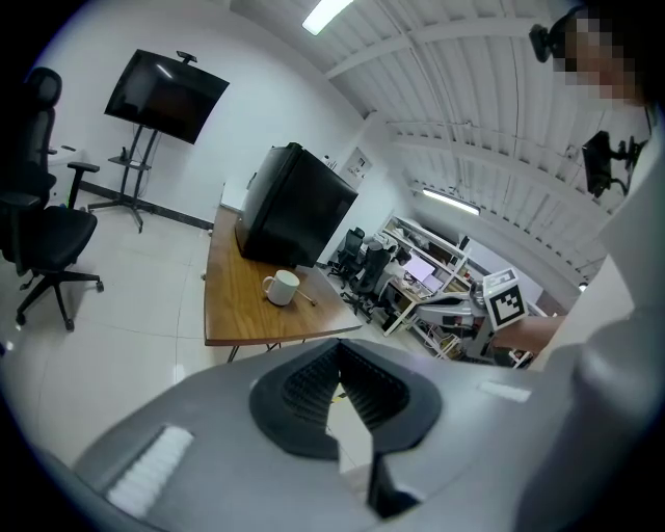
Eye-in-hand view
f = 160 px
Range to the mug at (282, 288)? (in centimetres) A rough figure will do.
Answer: approx. 46 centimetres
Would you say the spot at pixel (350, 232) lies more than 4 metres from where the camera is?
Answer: no
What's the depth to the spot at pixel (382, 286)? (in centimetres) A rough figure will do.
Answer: approx. 193 centimetres
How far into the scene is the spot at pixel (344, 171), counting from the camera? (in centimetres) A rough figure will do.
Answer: approx. 226 centimetres
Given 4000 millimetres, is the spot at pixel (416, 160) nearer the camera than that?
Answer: yes
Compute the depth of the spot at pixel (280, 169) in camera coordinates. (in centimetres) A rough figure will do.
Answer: approx. 50 centimetres
